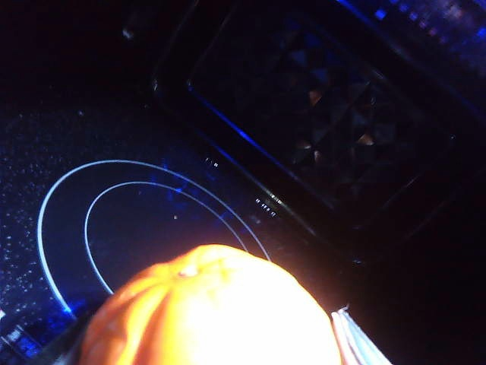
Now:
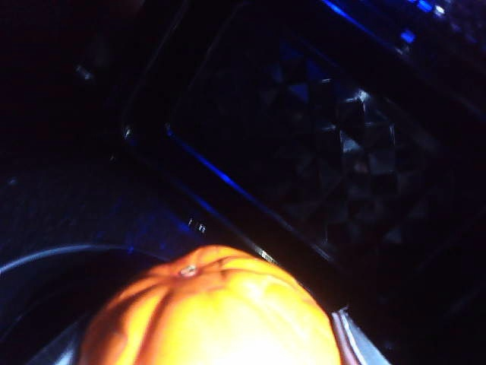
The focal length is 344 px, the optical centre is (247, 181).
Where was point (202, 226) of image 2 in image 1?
[216, 163]
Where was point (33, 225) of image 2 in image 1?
[97, 143]
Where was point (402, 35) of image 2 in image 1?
[378, 12]
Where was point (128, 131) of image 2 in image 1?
[156, 85]
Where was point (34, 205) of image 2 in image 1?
[96, 131]
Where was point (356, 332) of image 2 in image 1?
on the gripper
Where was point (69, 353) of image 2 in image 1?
on the gripper
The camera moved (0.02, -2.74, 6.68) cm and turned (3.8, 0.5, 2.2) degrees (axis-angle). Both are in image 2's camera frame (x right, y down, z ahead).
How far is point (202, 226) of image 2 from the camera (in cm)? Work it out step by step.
In image 1: (216, 163)
Lens distortion: small
With the camera's turn undone = (216, 163) rotated by (-3.8, -0.5, -2.2) degrees = (213, 187)
Disparity in y = 187 − 226 = -39 px
Pixels from centre = 187 − 181 = 6 px
Depth = (focal length × move down − pixels from centre × move ahead) / disparity = (344 × (-2.74) − 6 × 6.68) / (-39) = (-942.56 − 40.08) / (-39) = -982.64 / (-39) = 25.2 cm
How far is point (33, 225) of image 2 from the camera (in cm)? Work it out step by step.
In image 1: (97, 143)
Lens distortion: small
With the camera's turn undone = (97, 143) rotated by (-3.8, -0.5, -2.2) degrees = (93, 172)
Disparity in x = 93 − 33 = 60 px
Pixels from centre = 93 − 247 = -154 px
Depth = (focal length × move right − pixels from centre × move ahead) / disparity = (344 × 0.02 − (-154) × 6.68) / 60 = (6.88 − (-1028.72)) / 60 = 1035.6 / 60 = 17.3 cm
